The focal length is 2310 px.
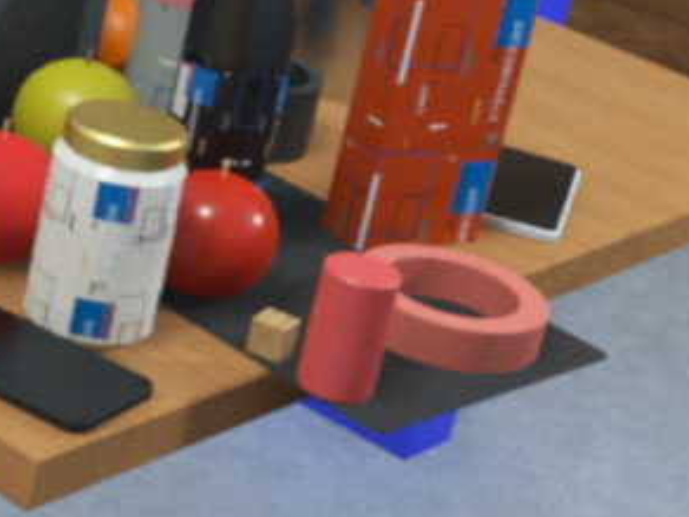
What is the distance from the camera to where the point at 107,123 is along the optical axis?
1119 millimetres

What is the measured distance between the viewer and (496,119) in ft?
4.464

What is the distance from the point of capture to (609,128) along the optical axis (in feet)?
5.464

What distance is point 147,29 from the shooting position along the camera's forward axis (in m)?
1.349

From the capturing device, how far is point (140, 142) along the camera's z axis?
110.6cm

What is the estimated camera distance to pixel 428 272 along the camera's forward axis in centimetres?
129.9

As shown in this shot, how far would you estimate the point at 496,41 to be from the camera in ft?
4.372

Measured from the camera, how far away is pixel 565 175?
4.998 ft

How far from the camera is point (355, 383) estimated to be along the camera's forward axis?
3.777ft
